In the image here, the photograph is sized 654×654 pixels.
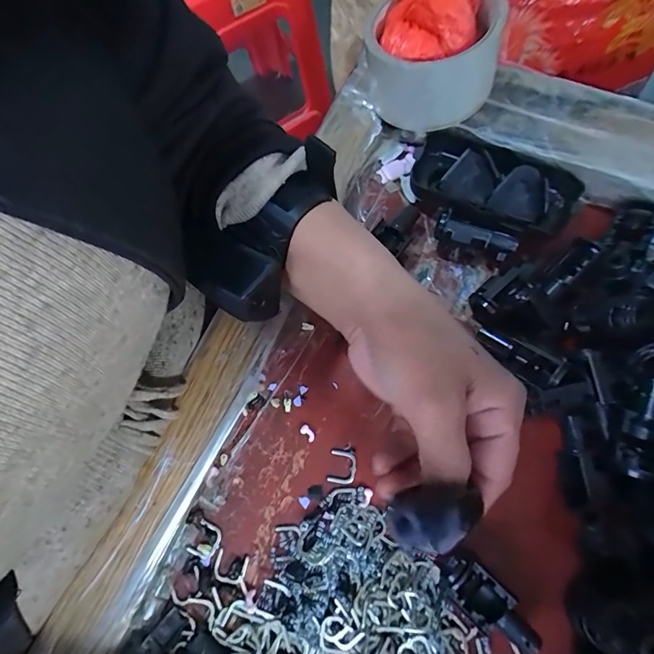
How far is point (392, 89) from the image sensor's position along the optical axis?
0.277m

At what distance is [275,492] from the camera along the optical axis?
247mm

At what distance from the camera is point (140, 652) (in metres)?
0.222

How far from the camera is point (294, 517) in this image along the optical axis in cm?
24.3

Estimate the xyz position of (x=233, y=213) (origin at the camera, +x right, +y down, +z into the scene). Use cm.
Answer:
(-5.0, -6.0, 21.4)

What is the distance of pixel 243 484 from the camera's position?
9.85 inches

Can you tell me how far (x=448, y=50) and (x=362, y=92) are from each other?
7.4cm

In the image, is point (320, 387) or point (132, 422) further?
point (320, 387)

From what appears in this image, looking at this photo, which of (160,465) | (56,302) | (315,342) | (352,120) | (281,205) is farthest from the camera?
(352,120)

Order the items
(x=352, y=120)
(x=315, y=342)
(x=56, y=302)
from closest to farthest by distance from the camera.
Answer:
(x=56, y=302) < (x=315, y=342) < (x=352, y=120)

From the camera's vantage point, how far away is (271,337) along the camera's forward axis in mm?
258

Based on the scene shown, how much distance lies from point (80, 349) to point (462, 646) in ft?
0.792

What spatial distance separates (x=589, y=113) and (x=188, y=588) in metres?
0.406

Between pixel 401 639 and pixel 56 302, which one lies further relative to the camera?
pixel 401 639

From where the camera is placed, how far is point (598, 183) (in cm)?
27.7

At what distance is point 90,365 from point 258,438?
139mm

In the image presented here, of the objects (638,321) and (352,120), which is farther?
(352,120)

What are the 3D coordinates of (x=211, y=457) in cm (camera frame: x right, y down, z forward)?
(-6.9, 7.8, 24.0)

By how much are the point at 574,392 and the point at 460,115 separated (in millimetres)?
196

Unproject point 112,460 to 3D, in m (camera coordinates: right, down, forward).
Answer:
(-0.114, 0.071, 0.214)

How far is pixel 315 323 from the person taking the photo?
27.2cm

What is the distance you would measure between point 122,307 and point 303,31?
94.2cm

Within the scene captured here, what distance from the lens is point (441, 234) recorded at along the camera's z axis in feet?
0.894
